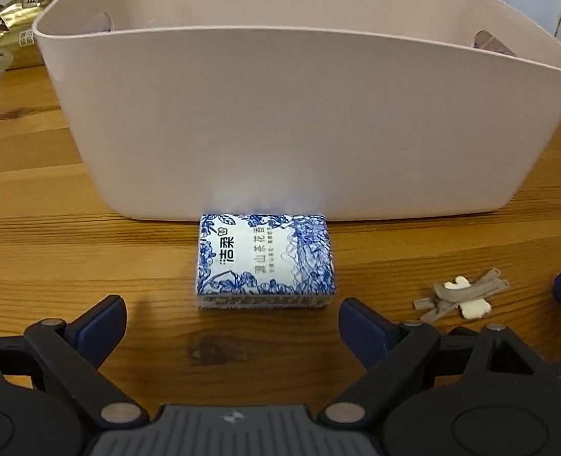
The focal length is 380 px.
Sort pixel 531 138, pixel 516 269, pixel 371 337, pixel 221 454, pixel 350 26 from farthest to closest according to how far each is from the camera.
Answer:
1. pixel 350 26
2. pixel 516 269
3. pixel 531 138
4. pixel 371 337
5. pixel 221 454

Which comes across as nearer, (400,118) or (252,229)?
(400,118)

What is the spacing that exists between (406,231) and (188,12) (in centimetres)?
24.2

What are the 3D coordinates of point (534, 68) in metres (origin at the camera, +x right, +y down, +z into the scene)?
(0.118, -0.069, 0.134)

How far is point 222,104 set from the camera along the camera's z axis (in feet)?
0.462

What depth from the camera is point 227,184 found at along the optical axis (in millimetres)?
178

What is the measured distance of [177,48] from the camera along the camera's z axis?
119 millimetres

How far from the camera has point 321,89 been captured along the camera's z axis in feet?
0.452

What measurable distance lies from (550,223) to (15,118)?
45.6 centimetres

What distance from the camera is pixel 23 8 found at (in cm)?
30.6

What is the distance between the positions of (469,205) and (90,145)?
0.705 feet

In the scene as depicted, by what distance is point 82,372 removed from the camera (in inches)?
2.72

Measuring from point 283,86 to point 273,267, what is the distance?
0.259ft

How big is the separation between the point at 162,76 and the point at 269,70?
3.9 centimetres

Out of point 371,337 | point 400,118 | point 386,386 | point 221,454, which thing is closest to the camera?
point 221,454

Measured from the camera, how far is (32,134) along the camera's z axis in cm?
25.7

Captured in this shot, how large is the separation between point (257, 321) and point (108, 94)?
121 mm

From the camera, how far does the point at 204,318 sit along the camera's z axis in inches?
6.94

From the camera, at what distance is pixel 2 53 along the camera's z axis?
313 millimetres

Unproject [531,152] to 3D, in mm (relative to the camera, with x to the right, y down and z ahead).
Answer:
(147, -41, 184)

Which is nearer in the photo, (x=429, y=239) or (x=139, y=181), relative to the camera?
(x=139, y=181)

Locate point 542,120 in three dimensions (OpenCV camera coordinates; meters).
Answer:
(0.142, -0.054, 0.163)

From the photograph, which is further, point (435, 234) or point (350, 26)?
point (350, 26)
